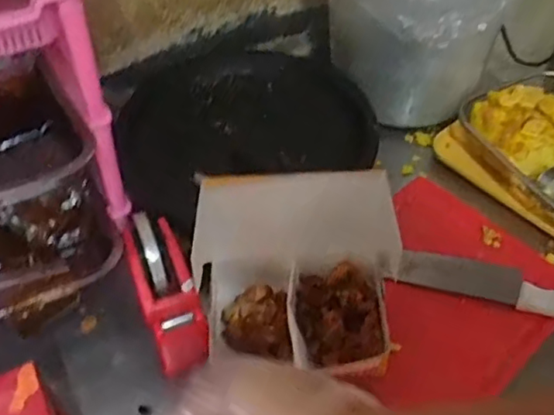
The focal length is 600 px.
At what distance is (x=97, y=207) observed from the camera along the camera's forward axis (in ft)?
2.26

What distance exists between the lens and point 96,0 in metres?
0.73

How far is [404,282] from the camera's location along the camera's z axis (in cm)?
67.6

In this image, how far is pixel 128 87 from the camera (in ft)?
2.70

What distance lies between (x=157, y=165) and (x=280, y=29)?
0.30m

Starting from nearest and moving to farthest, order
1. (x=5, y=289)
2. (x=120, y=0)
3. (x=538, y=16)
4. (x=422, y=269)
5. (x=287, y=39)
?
(x=5, y=289), (x=422, y=269), (x=120, y=0), (x=287, y=39), (x=538, y=16)

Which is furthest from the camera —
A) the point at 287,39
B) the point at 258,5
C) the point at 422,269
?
the point at 287,39

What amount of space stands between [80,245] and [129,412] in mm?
222

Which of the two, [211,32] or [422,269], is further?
[211,32]

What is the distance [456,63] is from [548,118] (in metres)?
0.17

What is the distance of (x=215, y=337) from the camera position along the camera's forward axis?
2.038 feet

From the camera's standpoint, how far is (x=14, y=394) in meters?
0.48

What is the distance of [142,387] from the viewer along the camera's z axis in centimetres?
73.8

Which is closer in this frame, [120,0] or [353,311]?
[353,311]

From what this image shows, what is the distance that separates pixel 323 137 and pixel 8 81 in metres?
0.37

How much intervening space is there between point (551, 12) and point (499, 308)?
864mm

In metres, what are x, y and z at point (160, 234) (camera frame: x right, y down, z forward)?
(-0.124, 0.029, 0.637)

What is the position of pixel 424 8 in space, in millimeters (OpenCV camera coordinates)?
(164, -221, 654)

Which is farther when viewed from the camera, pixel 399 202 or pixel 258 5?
pixel 258 5

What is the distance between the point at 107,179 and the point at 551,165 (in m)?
0.56

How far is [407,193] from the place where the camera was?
74.9 centimetres

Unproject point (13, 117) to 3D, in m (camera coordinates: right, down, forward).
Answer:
(-0.270, -0.093, 0.623)

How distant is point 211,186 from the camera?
574mm
